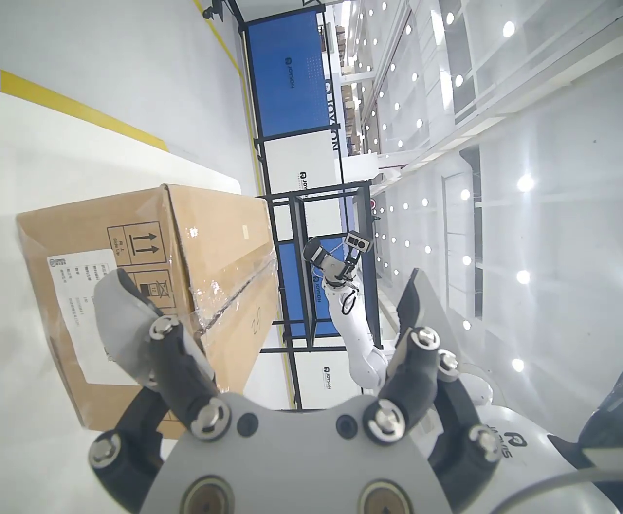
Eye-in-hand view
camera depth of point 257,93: 3028 millimeters
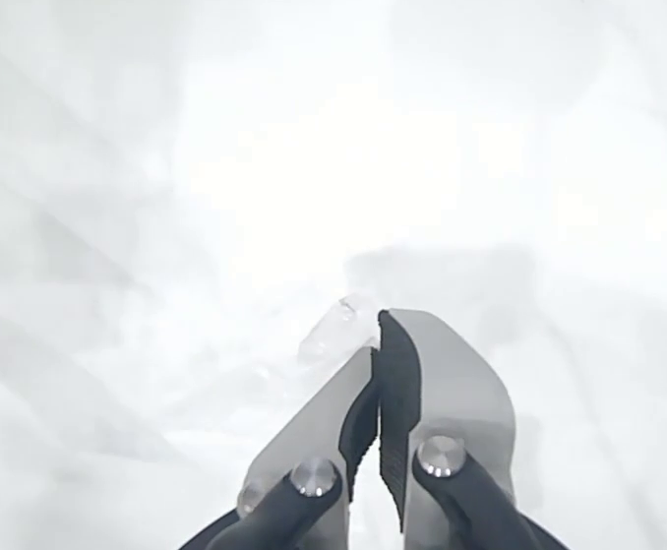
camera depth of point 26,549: 231 millimeters
